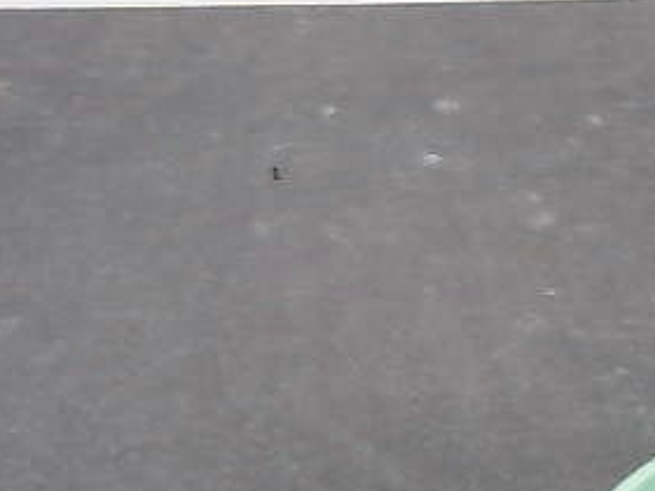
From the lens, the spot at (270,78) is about 65.0 centimetres away.
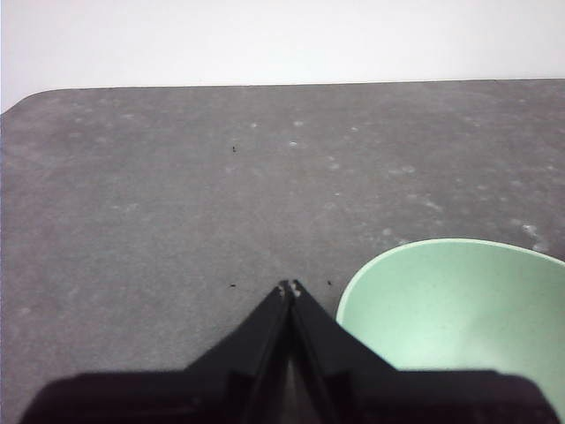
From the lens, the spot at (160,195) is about 41.8 centimetres away.
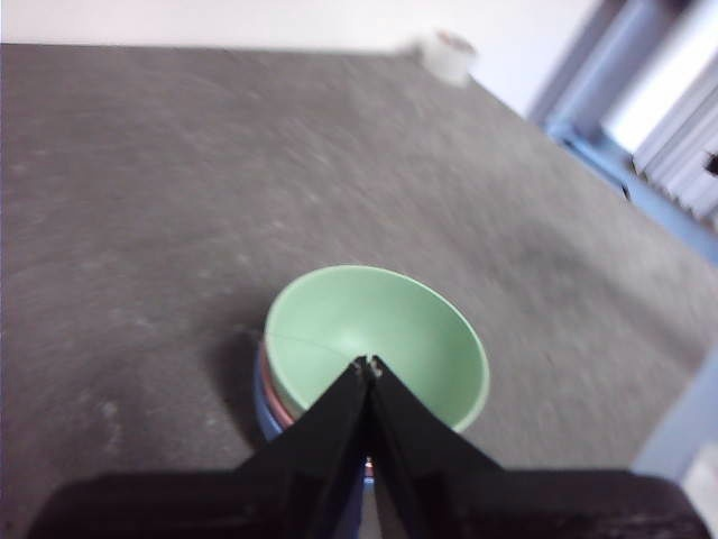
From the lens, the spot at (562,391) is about 53.4 centimetres away.
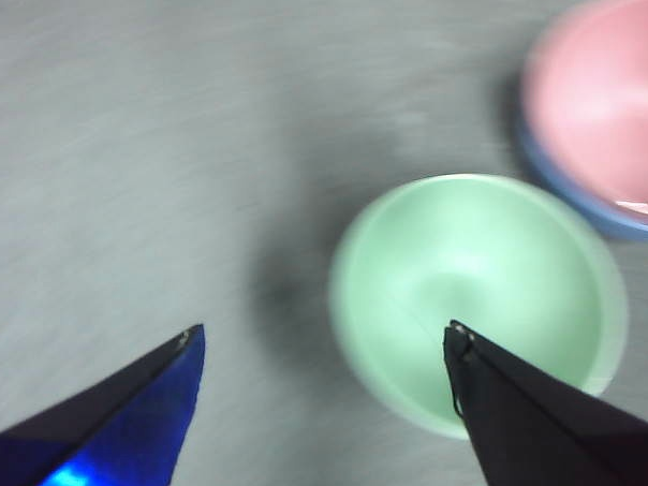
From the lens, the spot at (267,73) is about 43.6 centimetres away.
